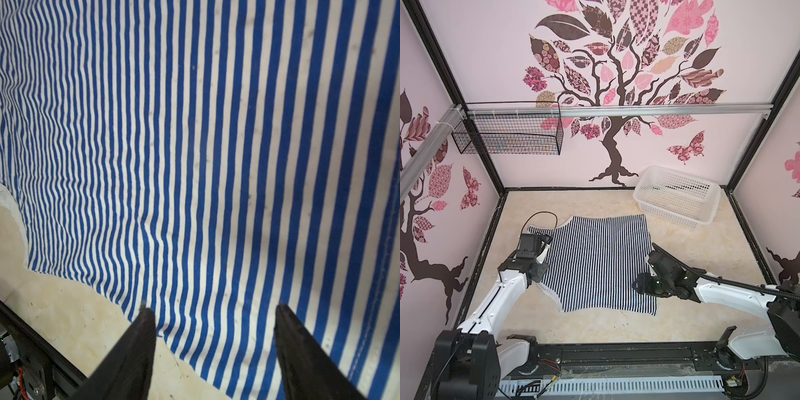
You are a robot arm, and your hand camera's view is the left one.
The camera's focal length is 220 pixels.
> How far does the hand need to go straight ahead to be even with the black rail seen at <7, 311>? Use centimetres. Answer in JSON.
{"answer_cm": 17.5}
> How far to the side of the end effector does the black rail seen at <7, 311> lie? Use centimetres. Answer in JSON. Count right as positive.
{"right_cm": -32.3}
